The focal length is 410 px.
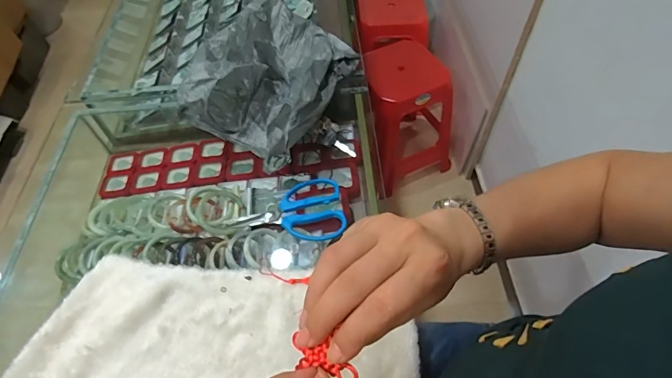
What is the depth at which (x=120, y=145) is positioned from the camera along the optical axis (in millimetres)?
904

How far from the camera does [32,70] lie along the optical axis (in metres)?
2.14

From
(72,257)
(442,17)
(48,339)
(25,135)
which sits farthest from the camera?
(25,135)

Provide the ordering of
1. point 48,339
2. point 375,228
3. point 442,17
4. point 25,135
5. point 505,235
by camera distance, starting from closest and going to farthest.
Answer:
point 375,228 → point 505,235 → point 48,339 → point 442,17 → point 25,135

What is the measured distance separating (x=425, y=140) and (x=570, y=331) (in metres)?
1.73

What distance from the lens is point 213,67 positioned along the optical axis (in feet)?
2.10

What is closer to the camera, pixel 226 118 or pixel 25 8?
pixel 226 118

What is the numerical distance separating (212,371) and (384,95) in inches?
42.56

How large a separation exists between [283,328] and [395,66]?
1.16 meters

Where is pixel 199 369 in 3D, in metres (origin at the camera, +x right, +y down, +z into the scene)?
(-0.166, 0.218, 0.499)

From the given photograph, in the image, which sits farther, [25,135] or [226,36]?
[25,135]

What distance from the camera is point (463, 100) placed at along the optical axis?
1.65 meters

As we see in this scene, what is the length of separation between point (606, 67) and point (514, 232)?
0.84 m

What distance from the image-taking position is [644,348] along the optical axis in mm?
204

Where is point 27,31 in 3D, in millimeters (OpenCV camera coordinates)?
(-1630, -831, 2111)

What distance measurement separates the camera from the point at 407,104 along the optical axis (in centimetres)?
141.2

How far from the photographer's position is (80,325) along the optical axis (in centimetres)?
52.4

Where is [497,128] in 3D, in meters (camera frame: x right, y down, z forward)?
(0.579, -0.220, 1.464)

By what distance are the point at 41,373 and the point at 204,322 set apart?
7.72 inches

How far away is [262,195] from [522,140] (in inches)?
35.60

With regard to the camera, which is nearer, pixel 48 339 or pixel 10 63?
pixel 48 339

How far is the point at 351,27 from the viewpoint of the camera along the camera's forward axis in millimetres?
1031

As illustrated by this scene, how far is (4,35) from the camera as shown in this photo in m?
1.87
